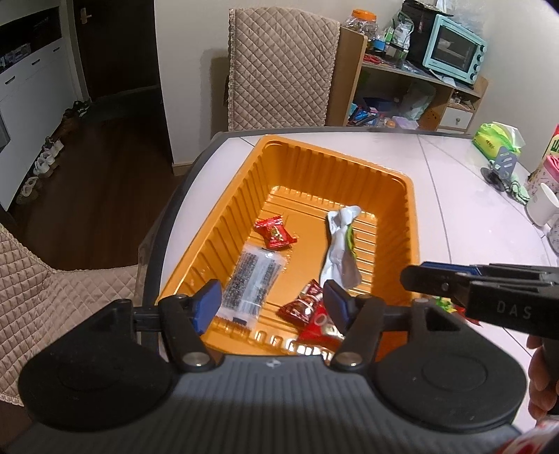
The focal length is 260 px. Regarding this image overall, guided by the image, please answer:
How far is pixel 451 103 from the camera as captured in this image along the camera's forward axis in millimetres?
1014

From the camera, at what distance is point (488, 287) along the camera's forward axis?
9.3cm

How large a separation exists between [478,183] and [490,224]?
134mm

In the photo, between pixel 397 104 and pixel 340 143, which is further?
pixel 397 104

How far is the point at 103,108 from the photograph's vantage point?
2.019 m

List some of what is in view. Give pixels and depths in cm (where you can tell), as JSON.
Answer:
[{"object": "small red candy", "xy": [275, 233], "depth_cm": 29.8}, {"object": "mint toaster oven", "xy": [454, 49], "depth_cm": 86.1}, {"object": "orange tray", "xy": [217, 224], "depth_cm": 24.6}, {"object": "clear speckled packet", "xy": [250, 283]}, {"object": "table", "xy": [461, 196], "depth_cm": 42.1}, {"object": "long white-and-green wrapper", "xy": [341, 250], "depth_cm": 28.1}]

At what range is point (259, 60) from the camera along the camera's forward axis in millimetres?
862

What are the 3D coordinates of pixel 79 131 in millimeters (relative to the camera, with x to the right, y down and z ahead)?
(-1727, -798, 1758)

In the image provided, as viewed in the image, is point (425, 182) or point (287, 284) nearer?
point (287, 284)

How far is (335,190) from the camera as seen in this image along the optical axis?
35.4cm

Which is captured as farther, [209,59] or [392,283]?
[209,59]

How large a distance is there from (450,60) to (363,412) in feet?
4.908

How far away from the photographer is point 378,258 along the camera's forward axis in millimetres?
298

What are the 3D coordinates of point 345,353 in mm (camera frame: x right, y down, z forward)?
(20, 36, 62)

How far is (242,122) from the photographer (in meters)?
1.031

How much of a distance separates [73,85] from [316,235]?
2.923 meters

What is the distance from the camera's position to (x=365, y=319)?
81 millimetres

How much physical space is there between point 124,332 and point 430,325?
0.106 metres
